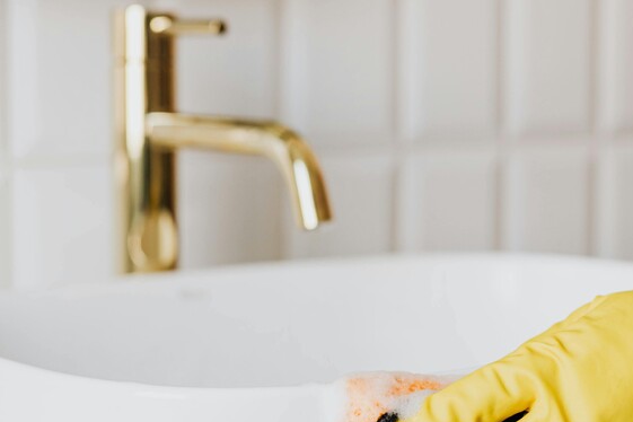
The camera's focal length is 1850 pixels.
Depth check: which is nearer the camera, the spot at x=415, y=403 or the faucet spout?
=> The spot at x=415, y=403.
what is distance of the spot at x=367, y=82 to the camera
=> The camera is 1.49 m from the spot at x=367, y=82.
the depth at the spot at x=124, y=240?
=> It's 1.25 m away.
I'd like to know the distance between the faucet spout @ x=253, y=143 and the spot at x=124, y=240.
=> Close to 0.12 m.
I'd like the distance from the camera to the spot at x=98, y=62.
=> I'd say 1.33 m.
